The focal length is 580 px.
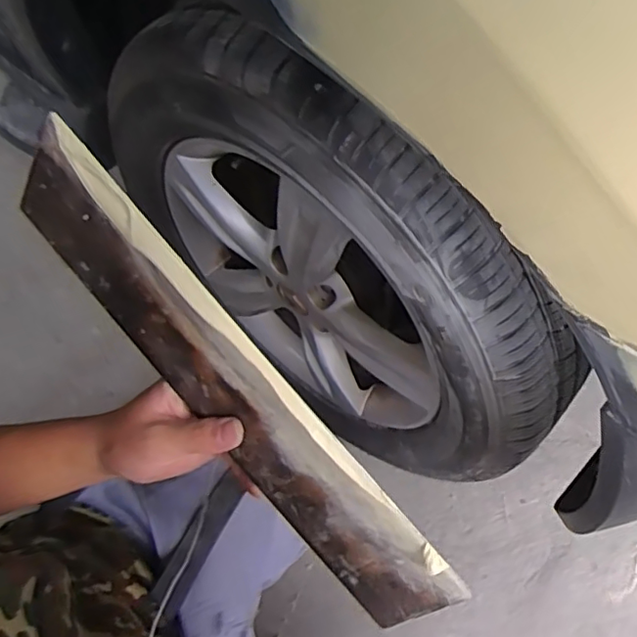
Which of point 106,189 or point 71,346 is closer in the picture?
point 106,189

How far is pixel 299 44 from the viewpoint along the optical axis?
0.331m

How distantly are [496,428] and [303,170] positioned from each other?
1.027 feet

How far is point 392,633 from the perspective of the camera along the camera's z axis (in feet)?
2.787

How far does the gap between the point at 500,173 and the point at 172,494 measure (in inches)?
20.11

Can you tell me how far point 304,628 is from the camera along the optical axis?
85.3 cm

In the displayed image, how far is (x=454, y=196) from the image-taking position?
451 millimetres

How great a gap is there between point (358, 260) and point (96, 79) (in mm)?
417

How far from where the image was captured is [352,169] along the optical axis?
1.512 feet

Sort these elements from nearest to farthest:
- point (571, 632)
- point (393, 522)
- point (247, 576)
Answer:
1. point (393, 522)
2. point (247, 576)
3. point (571, 632)

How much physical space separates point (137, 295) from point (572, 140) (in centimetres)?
26.4

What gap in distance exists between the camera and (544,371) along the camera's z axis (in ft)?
1.729

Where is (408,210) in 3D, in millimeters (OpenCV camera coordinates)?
(72, -86, 456)

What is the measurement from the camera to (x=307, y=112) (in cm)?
46.3

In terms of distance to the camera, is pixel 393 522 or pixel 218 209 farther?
pixel 218 209

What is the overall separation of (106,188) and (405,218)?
225 millimetres

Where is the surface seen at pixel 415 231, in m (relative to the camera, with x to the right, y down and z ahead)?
(0.078, -0.070, 0.463)

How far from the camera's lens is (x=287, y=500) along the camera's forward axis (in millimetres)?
374

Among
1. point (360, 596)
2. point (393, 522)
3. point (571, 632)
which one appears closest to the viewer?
point (393, 522)

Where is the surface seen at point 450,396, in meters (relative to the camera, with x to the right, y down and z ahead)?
(0.141, 0.084, 0.611)

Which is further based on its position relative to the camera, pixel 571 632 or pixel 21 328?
pixel 21 328

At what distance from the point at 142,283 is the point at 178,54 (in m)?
0.271

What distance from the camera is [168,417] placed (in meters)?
0.386
